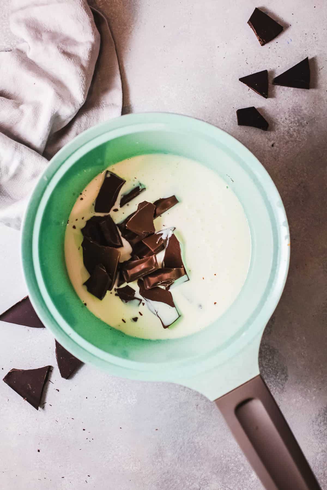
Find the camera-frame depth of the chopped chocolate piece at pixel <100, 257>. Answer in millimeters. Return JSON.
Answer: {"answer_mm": 310}
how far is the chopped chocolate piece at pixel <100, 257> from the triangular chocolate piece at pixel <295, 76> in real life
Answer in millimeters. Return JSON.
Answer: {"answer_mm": 186}
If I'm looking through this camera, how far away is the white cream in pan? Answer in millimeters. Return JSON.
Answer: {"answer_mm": 317}
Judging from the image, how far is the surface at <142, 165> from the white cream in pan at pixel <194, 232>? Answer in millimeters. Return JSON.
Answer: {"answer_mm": 57}
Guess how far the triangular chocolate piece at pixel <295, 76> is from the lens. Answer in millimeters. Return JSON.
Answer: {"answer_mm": 332}
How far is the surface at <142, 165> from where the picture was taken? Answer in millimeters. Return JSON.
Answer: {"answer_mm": 320}
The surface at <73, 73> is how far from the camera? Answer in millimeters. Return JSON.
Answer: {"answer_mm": 320}
